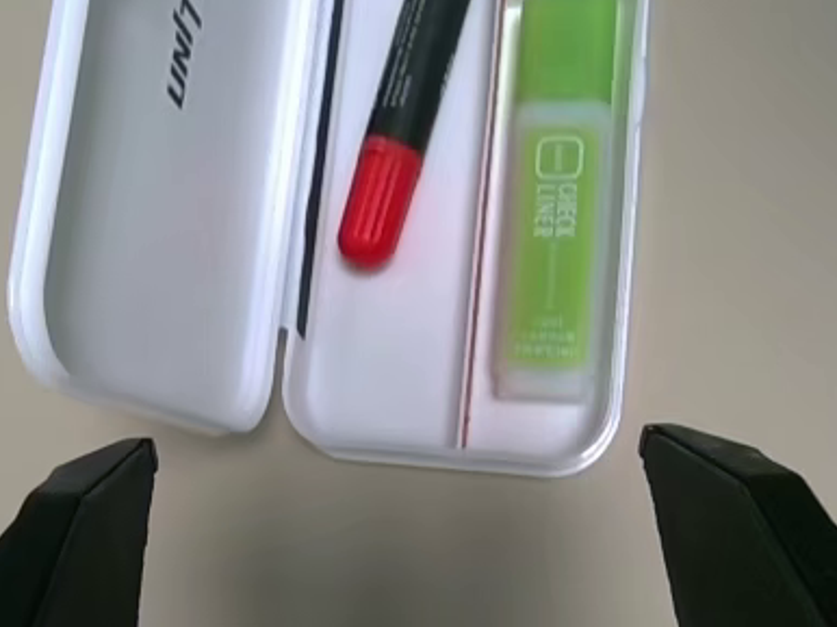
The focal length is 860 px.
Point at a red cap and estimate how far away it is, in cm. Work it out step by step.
Location: (389, 165)
Opposite edges: (359, 268), (396, 141)
Span in pixels = √((396 - 359)² + (268 - 141)²) = 132 px
Actual span ≈ 3.5 cm
Depth = focal length · actual span / span in pixels = 860 · 3.5 / 132 = 22.8 cm
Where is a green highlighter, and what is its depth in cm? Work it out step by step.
Location: (558, 222)
Opposite edges: (509, 189), (610, 196)
Span in pixels = √((610 - 509)² + (196 - 189)²) = 101 px
Actual span ≈ 2.6 cm
Depth = focal length · actual span / span in pixels = 860 · 2.6 / 101 = 22.1 cm
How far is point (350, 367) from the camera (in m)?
0.232
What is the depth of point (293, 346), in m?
0.229
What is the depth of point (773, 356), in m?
0.213
